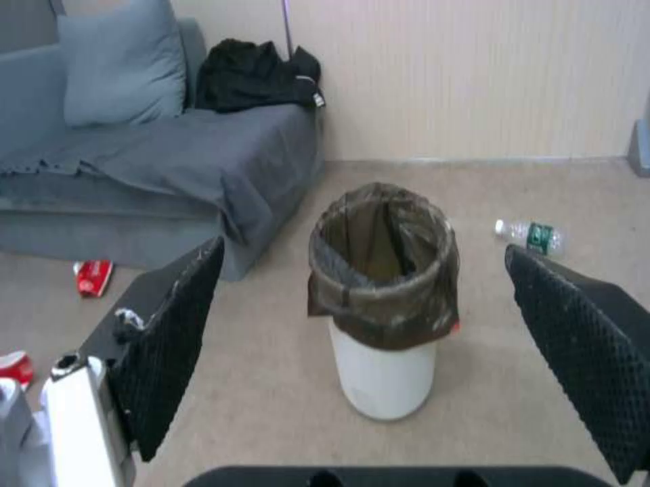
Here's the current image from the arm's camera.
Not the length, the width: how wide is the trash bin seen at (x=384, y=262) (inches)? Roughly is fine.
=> 10
